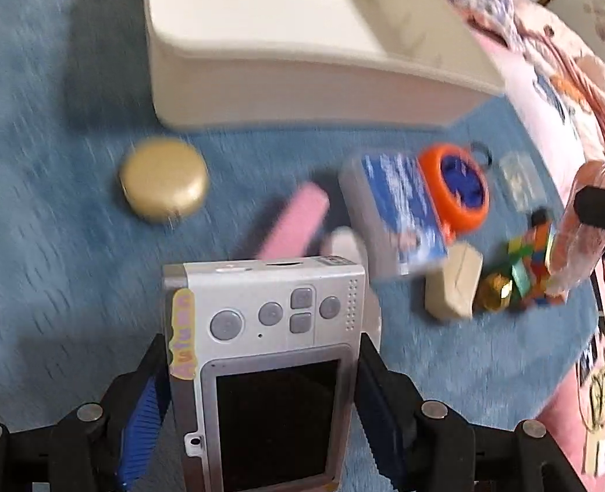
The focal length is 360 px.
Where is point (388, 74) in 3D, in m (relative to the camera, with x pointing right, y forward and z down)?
(0.061, 0.220, -0.116)

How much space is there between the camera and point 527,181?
1.293 ft

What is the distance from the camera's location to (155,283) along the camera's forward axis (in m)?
0.197

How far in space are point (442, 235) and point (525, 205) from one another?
0.694 ft

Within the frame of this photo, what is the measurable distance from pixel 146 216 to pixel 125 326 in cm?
6.8

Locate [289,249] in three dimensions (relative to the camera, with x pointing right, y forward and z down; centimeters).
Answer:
(-0.8, 21.6, 0.2)

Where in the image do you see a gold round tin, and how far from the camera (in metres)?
[165, 178], 0.205 metres

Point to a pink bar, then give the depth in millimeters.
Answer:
[296, 222], 224 millimeters

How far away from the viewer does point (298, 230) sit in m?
0.222

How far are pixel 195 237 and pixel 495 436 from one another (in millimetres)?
193

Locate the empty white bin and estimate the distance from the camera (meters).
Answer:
[305, 24], 0.330 meters

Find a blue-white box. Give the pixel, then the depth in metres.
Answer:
(398,210), 0.243 metres

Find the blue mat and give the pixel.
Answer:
(25, 210)

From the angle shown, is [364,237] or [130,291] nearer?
[130,291]

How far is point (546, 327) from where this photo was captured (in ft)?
1.082

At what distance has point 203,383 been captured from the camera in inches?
3.32

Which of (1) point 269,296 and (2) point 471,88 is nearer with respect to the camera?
(1) point 269,296

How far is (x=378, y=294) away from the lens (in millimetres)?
253

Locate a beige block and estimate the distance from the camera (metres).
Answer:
(453, 283), 0.258 metres

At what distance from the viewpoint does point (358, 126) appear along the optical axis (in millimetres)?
294

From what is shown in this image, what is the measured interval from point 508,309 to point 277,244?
0.813 ft

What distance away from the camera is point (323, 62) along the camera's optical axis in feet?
0.628
